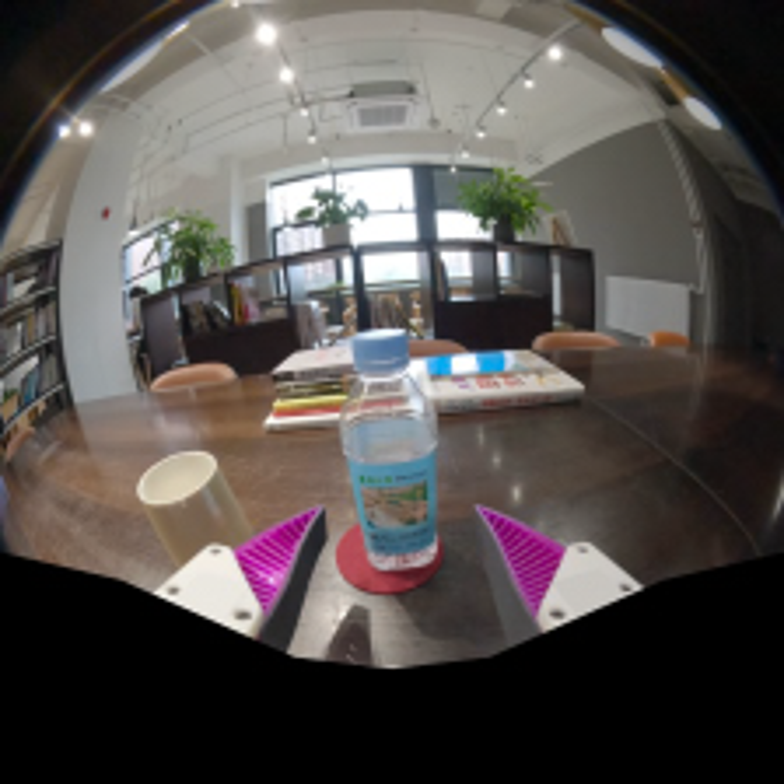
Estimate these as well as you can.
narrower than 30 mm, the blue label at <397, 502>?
No.
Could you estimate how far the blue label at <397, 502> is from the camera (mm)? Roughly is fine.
180 mm.
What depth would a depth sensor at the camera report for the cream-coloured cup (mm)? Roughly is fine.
169 mm.
